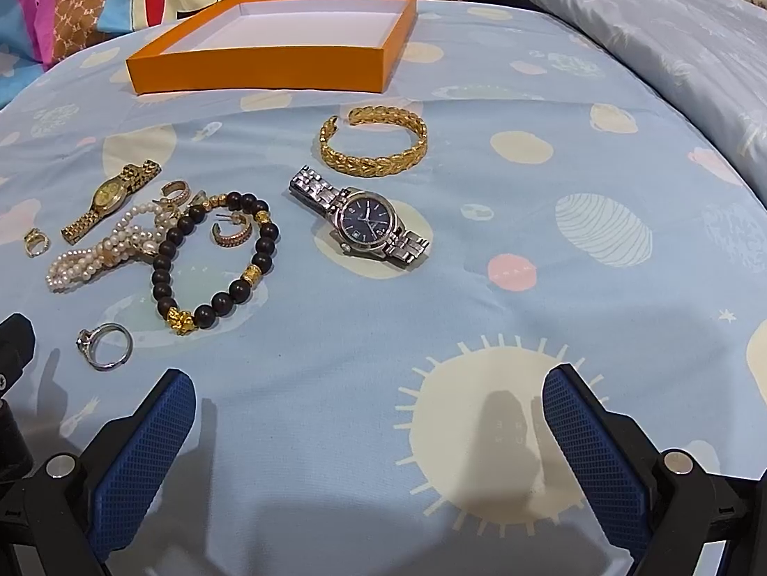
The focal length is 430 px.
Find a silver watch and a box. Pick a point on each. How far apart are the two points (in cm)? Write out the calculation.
Silver watch: at (365, 220), depth ≈ 17.1 cm
Box: at (264, 31), depth ≈ 37.6 cm
Difference in the image plane ≈ 22.9 cm
Depth difference = 37.6 − 17.1 = 20.5 cm
Distance = √(difference in the image plane² + depth difference²) = √(22.9² + 20.5²) = 30.7 cm
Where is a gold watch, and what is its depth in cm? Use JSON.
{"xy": [117, 189], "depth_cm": 20.5}
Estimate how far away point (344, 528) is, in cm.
10.4
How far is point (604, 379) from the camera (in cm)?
12.9
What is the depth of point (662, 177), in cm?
20.4
